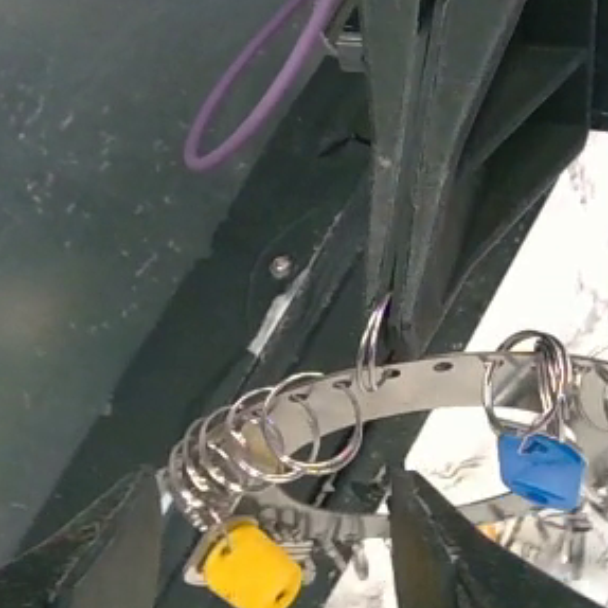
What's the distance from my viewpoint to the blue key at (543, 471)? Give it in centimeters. about 16.6 cm
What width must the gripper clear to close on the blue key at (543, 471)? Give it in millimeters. about 16 mm
